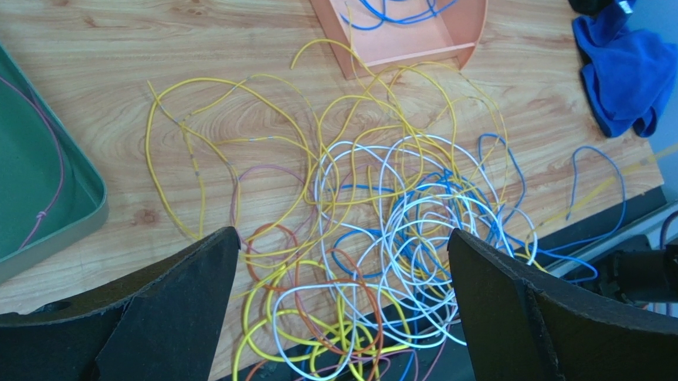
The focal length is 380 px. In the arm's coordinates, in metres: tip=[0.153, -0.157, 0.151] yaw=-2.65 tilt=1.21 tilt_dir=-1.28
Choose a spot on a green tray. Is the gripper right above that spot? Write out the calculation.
Green tray: at (9, 146)
Spot straight below the gripper: (250, 269)
Gap right in the picture ≈ -0.149 m
Gap up in the picture ≈ 0.064 m
Picture right, in the arm's axes = (cos(yaw), sin(yaw)) = (cos(-2.65), sin(-2.65)) = (-0.882, -0.472)
Picture up, in the arm's axes = (-sin(yaw), cos(yaw)) = (0.472, -0.882)
Move = gap right · picture right + gap up · picture up = -0.149 · (-0.882, -0.472) + 0.064 · (0.472, -0.882) = (0.162, 0.014) m
Goal = tip + move = (0.153, -0.157) + (0.162, 0.014) = (0.315, -0.143) m
Length of the move = √(0.162² + 0.014²) = 0.163 m
Lined up (within 0.02 m)? 0.163 ≥ 0.02, so no
